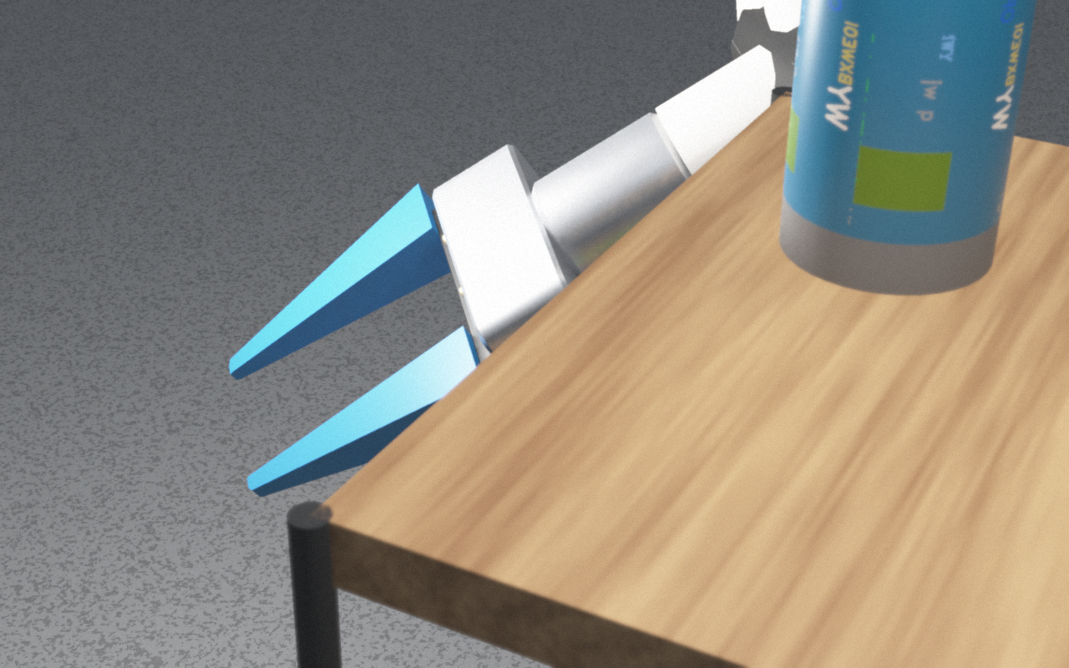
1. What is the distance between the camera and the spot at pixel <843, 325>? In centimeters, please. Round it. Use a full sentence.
The estimated depth of the spot at pixel <843, 325> from the camera is 43 centimetres.
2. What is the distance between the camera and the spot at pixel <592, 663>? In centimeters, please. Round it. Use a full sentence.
The estimated depth of the spot at pixel <592, 663> from the camera is 33 centimetres.
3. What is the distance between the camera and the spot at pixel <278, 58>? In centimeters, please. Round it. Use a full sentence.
The estimated depth of the spot at pixel <278, 58> from the camera is 194 centimetres.
